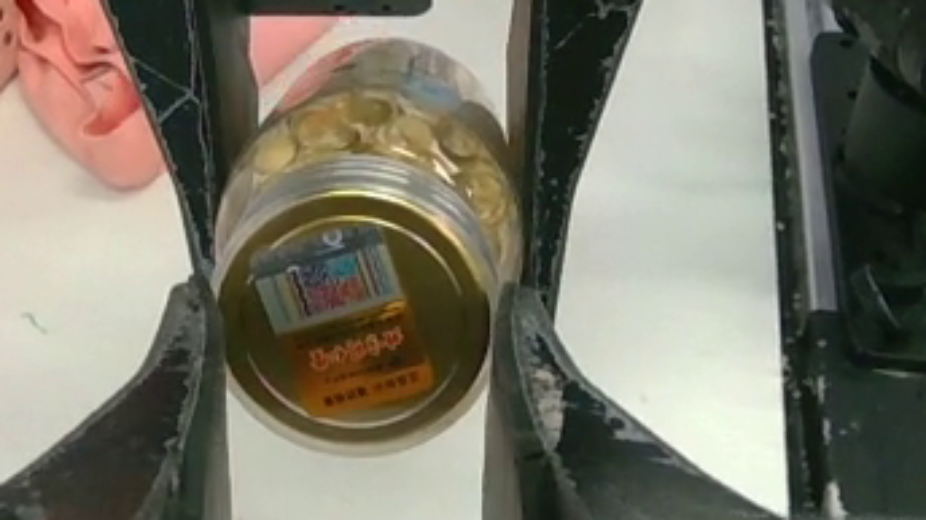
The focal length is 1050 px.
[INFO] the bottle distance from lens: 0.135 m
